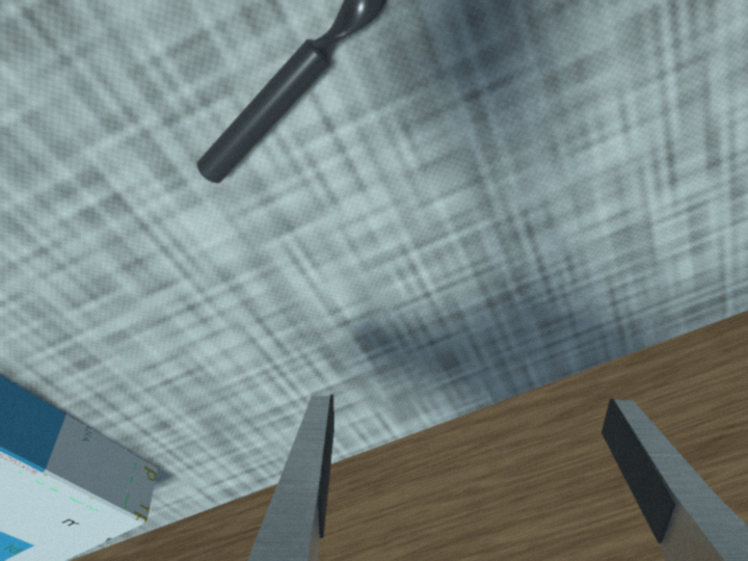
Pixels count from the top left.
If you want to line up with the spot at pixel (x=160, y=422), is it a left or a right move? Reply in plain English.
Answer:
The spot at pixel (x=160, y=422)? left.
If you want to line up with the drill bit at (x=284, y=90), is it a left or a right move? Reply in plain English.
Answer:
The drill bit at (x=284, y=90)? left.
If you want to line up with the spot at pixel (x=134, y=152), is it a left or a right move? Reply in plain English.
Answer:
The spot at pixel (x=134, y=152)? left.
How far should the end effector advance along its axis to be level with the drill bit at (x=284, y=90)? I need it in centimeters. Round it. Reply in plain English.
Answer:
Approximately 2 centimeters.
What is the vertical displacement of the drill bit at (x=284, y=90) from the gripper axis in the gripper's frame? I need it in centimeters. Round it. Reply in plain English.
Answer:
Jog 7 centimeters up.
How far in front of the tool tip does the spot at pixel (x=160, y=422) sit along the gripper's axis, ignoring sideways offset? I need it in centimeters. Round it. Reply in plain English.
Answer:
5 centimeters.
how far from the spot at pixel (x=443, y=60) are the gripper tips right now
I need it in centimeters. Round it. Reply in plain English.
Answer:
8 centimeters, roughly.
